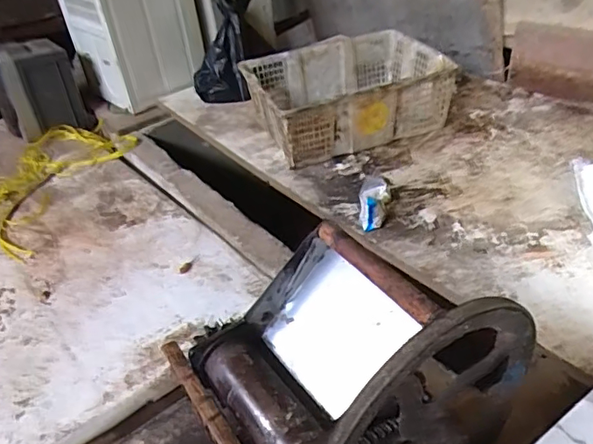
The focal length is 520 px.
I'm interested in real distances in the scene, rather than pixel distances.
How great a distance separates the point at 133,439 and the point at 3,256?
61.4cm

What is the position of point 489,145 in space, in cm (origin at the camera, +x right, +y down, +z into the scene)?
(46.0, -18.2, 125.1)

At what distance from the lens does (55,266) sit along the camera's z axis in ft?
3.632

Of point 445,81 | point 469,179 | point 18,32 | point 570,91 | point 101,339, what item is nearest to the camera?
point 101,339

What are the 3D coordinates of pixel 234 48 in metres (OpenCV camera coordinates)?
(-0.189, -0.533, 1.610)

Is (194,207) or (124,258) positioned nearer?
(124,258)

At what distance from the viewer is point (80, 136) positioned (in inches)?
62.42

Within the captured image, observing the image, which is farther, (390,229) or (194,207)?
(194,207)

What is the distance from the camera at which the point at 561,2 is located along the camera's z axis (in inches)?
52.17

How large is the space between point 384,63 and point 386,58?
0.048 feet

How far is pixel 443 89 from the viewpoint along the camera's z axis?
128.5 centimetres

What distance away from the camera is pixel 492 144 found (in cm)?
125.8

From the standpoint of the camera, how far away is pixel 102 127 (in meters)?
1.629

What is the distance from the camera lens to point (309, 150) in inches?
49.14

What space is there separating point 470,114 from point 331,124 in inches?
16.51

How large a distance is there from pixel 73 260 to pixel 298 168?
54.8 cm

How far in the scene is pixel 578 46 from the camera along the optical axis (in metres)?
1.350

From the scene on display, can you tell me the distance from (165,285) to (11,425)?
1.127 ft

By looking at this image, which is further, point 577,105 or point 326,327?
point 577,105

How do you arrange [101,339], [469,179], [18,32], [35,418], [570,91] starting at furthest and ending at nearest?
[18,32]
[570,91]
[469,179]
[101,339]
[35,418]

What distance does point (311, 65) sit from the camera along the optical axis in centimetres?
147.1

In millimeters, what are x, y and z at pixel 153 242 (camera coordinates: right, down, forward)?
(-313, 45, 1150)

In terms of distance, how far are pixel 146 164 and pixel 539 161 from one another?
0.983m
